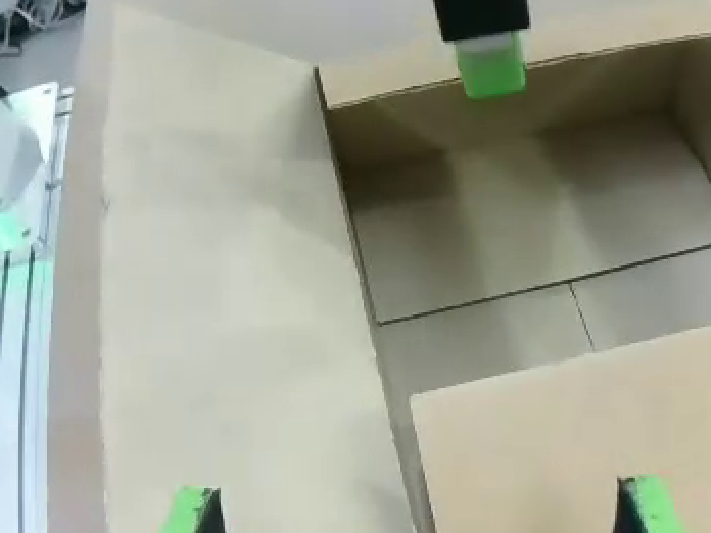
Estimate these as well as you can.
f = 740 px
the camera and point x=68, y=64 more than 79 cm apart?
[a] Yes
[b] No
[a] Yes
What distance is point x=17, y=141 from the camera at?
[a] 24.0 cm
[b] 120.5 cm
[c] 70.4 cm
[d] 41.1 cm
[c] 70.4 cm
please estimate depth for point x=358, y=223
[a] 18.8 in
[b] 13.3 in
[a] 18.8 in
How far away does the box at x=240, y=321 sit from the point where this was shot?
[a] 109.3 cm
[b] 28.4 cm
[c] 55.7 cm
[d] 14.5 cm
[b] 28.4 cm
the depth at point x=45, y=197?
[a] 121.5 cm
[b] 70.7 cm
[b] 70.7 cm
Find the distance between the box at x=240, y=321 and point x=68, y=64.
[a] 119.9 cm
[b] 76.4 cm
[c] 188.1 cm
[c] 188.1 cm
